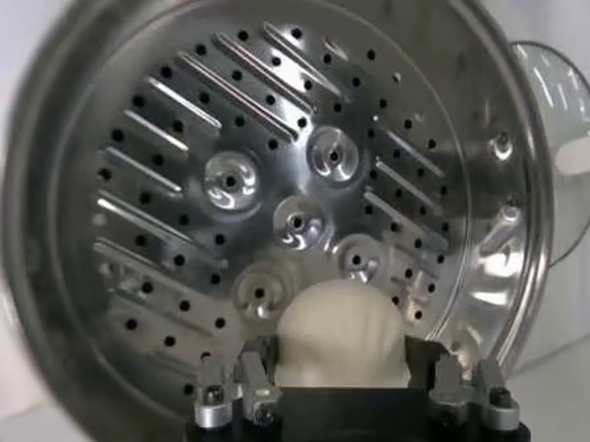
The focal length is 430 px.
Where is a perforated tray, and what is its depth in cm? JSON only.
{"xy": [252, 199], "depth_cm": 27.1}
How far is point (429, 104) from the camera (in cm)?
31.9
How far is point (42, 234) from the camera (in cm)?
21.1
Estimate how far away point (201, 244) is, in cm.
26.2
